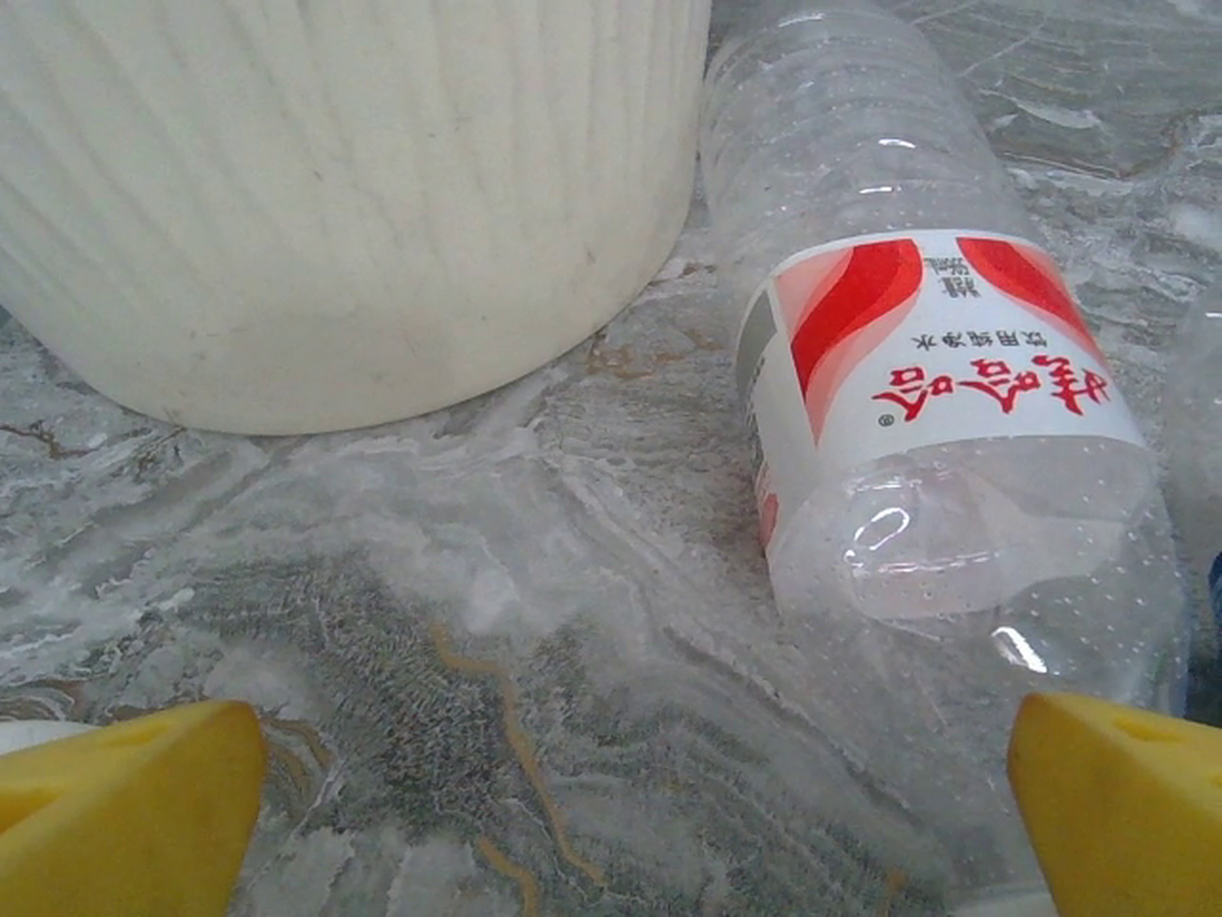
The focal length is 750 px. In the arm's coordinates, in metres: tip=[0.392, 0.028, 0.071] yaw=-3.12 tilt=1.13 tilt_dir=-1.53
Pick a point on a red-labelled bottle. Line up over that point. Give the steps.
Red-labelled bottle: at (936, 383)
Where the gripper would land: (643, 843)
Gap right in the picture: about 0.047 m
Gap up in the picture: about 0.049 m
Picture right, in the arm's axes = (cos(yaw), sin(yaw)) = (cos(-3.12), sin(-3.12)) = (-1.000, -0.022)
Picture up, in the arm's axes = (-sin(yaw), cos(yaw)) = (0.022, -1.000)
Move = gap right * picture right + gap up * picture up = 0.047 * (-1.000, -0.022) + 0.049 * (0.022, -1.000) = (-0.046, -0.050) m
New position = tip + move = (0.392, 0.028) + (-0.046, -0.050) = (0.346, -0.022) m
Distance to move = sqrt((-0.046)^2 + (-0.050)^2) = 0.068 m
Lined up before moving (within 0.02 m)? 0.068 >= 0.02, so no
